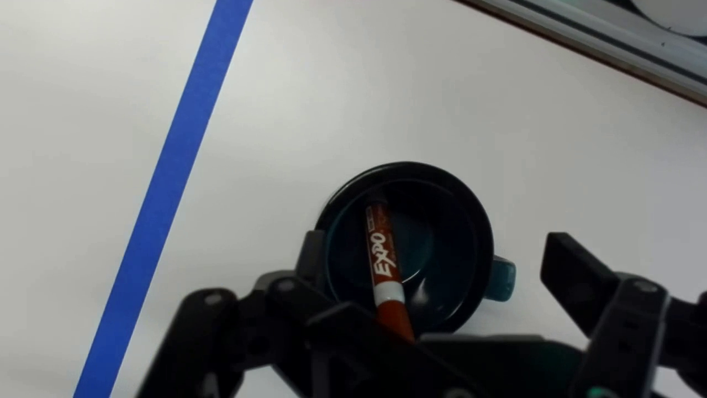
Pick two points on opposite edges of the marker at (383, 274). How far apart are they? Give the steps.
True span ≈ 1.6 cm
Edges: (371, 277), (399, 271)
Span in the image = sqrt((399 - 371)^2 + (277 - 271)^2) = 29 px
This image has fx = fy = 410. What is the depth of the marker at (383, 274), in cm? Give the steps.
Depth = focal length * true span / span in the image = 410 * 1.6 / 29 = 22.6 cm
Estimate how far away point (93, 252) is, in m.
0.290
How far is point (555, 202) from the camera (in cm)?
32.4
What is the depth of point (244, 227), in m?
0.300
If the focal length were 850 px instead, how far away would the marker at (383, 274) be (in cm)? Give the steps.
Depth = focal length * true span / span in the image = 850 * 1.6 / 29 = 46.9 cm
